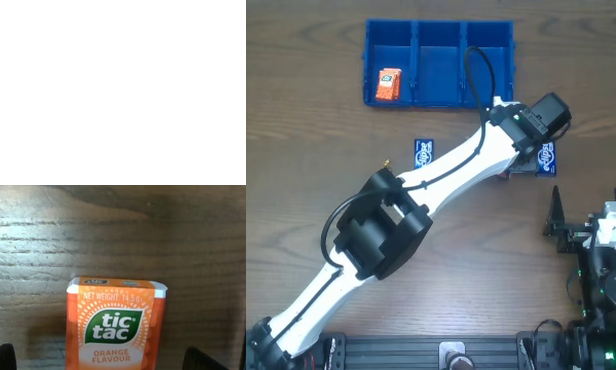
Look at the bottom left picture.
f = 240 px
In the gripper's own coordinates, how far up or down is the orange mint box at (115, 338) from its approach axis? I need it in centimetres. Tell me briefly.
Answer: Just 1.2 cm up.
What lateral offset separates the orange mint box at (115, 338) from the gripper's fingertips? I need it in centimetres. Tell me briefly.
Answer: Approximately 0.8 cm to the right.
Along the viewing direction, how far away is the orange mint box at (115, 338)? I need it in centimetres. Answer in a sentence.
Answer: That's 9.1 cm.
